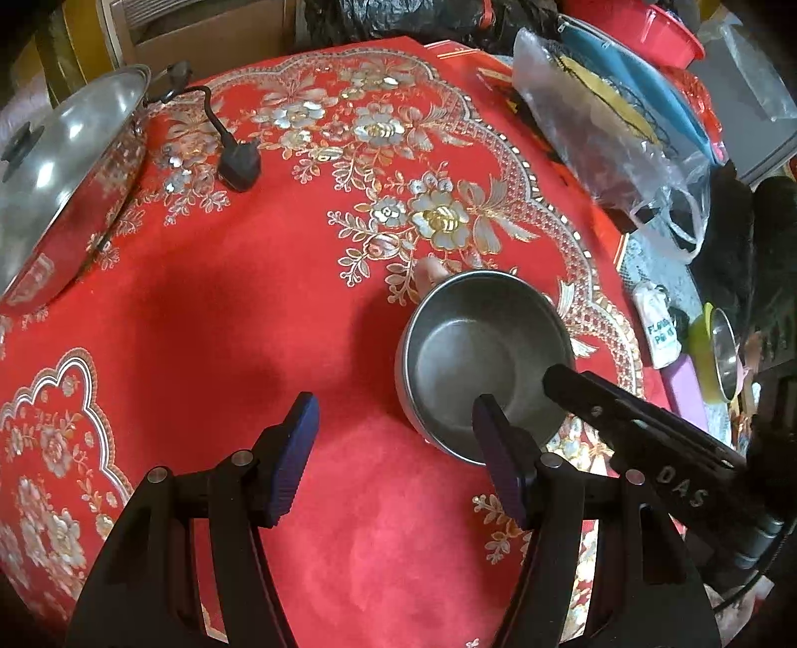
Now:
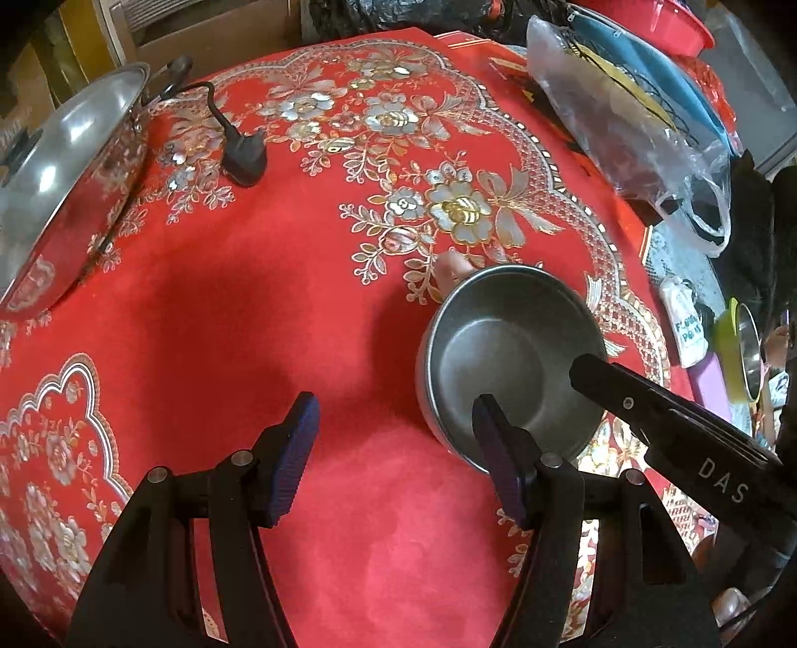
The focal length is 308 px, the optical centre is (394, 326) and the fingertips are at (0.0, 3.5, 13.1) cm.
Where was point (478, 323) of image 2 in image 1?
[454, 323]
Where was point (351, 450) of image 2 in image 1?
[333, 441]
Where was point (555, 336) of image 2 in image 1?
[526, 337]
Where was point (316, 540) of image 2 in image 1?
[302, 526]
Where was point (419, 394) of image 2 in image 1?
[399, 389]
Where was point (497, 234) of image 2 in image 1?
[474, 241]
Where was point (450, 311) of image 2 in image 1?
[426, 312]
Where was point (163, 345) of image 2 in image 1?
[160, 342]
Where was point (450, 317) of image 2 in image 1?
[427, 318]
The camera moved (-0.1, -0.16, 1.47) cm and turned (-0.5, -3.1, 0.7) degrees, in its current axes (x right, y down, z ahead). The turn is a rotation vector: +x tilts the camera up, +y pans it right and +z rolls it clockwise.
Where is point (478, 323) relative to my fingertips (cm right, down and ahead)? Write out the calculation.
Match in image 1: (454, 323)
Lens distortion: small
Corrected for the turn = (454, 323) rotated by (0.5, 3.1, -0.7) degrees = (471, 319)
Disparity in x = 471 - 478 = -7 px, too small to triangulate
Depth ~ 16.5 cm
Right of the camera = (x - centre x) * depth / focal length = (478 - 394) * 16.5 / 308 = 4.5 cm
Down from the camera = (y - centre y) * depth / focal length = (323 - 326) * 16.5 / 308 = -0.2 cm
Offset = (right, down, depth) - fingertips = (4.5, -0.2, 16.5) - (0.0, 3.5, 13.1) = (4.5, -3.7, 3.4) cm
Would closing now pinch that exact spot? no
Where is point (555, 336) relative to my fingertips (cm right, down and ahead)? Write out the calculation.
Match in image 1: (526, 337)
Lens distortion: too large to triangulate
Depth ~ 15.7 cm
Right of the camera ~ 9.1 cm
Down from the camera ~ 0.6 cm
Offset = (right, down, depth) - fingertips = (9.1, 0.6, 15.7) - (0.0, 3.5, 13.1) = (9.1, -2.9, 2.6) cm
Would closing now pinch that exact spot? no
